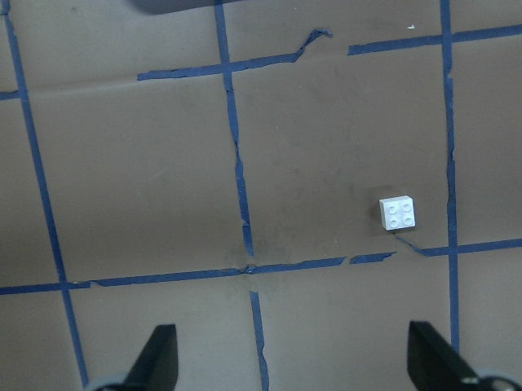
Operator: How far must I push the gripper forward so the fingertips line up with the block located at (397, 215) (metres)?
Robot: In the pointing direction, the distance still to close between the jaws and the block located at (397, 215) is 0.259 m.
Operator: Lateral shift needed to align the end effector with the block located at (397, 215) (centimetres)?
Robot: The lateral shift required before the jaws line up with the block located at (397, 215) is 13.6 cm to the right.
